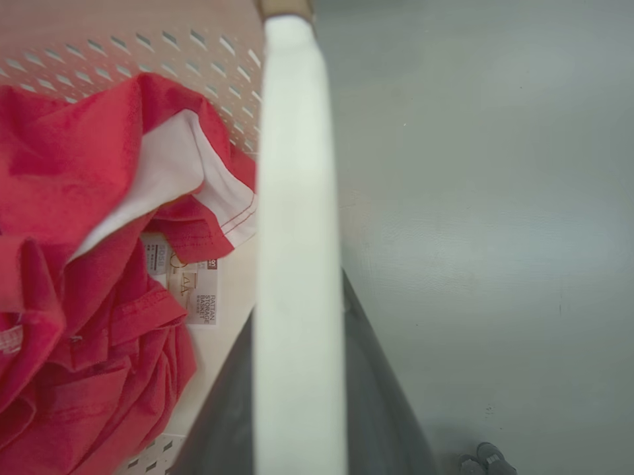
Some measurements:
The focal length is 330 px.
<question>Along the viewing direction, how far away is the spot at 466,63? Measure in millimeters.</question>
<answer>Approx. 301 millimeters</answer>
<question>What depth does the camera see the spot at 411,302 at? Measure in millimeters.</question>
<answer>Approx. 284 millimeters</answer>
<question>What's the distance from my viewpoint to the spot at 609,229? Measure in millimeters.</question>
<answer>Approx. 274 millimeters</answer>
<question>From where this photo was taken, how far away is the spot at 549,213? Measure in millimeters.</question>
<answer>Approx. 282 millimeters</answer>
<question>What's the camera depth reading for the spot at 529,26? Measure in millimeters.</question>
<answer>Approx. 300 millimeters</answer>
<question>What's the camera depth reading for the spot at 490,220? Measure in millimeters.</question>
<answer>Approx. 285 millimeters</answer>
